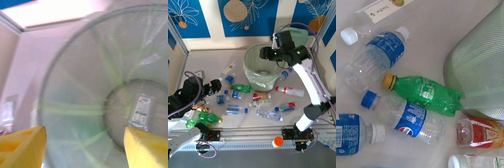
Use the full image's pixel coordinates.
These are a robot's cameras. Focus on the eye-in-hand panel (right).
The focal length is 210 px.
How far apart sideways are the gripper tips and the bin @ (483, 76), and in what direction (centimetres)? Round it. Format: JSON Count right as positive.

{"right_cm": 11}

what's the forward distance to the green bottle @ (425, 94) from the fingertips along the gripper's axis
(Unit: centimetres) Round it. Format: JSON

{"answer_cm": 26}

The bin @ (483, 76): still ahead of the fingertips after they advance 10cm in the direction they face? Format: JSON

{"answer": true}

